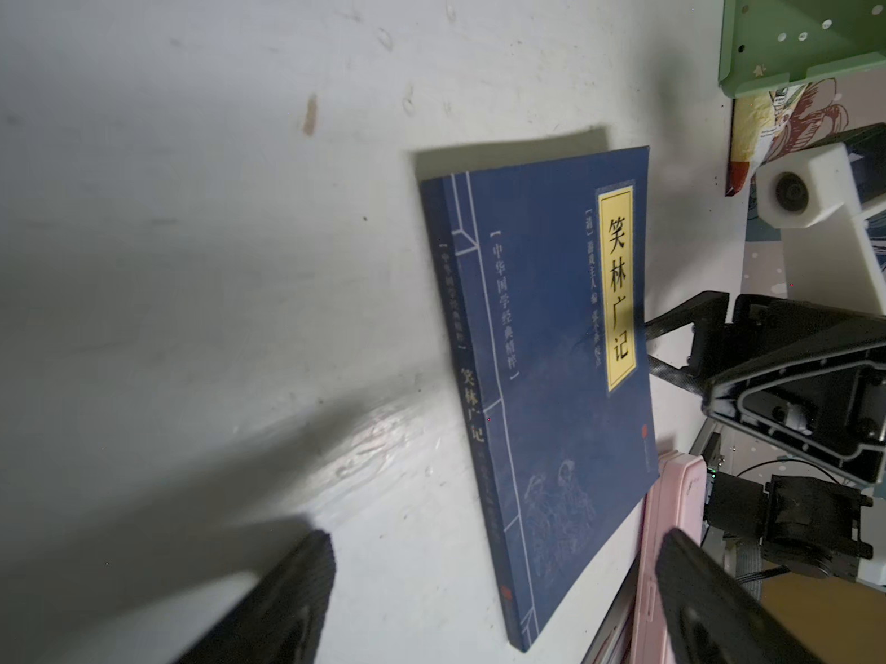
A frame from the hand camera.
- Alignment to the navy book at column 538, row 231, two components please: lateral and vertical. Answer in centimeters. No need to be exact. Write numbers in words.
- two centimetres to the right, six centimetres up
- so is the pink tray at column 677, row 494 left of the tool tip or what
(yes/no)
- no
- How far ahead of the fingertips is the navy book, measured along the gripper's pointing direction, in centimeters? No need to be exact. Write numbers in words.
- seven centimetres
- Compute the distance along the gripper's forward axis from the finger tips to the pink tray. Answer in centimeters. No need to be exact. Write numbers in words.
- fifteen centimetres
